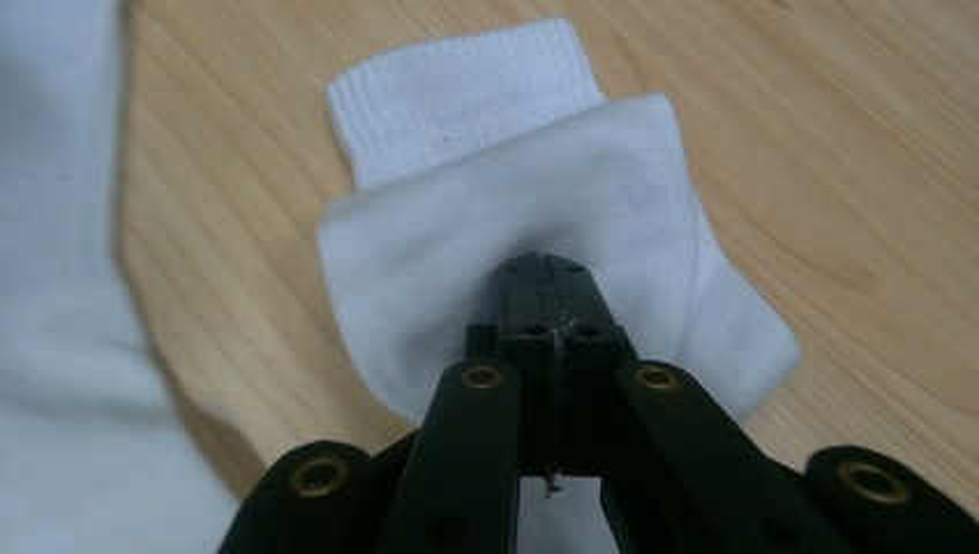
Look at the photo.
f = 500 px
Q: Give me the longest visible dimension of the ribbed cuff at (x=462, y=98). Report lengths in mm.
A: approximately 68mm
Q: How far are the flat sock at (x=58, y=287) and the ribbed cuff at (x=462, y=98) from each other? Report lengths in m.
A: approximately 0.096m
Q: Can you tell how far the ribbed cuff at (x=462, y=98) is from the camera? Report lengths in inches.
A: approximately 4.6in
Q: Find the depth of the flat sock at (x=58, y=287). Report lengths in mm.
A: approximately 105mm
